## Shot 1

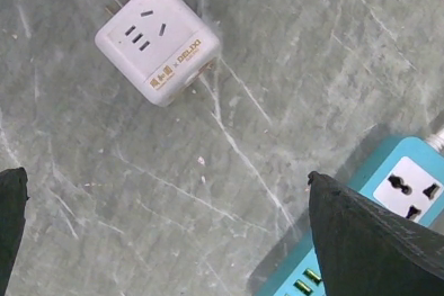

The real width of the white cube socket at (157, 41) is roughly 0.061 m.
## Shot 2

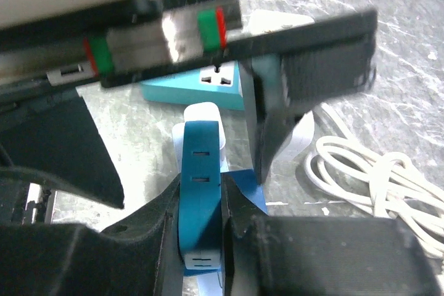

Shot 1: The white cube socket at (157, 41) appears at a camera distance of 0.291 m.
